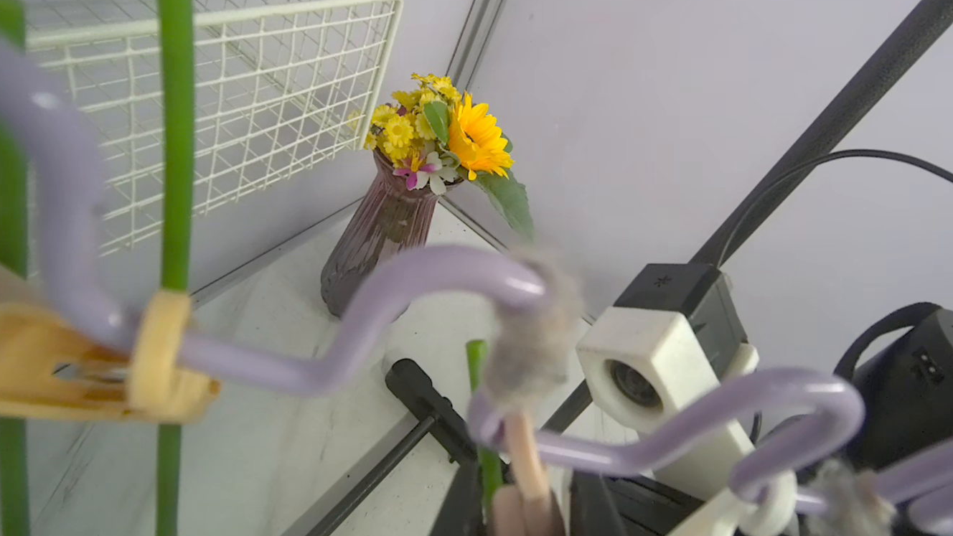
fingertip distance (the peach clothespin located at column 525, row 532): 1.5 cm.
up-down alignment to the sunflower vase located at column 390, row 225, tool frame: Down by 13.5 cm.
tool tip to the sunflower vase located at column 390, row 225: 41.2 cm.
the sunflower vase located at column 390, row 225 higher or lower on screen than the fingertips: Higher.
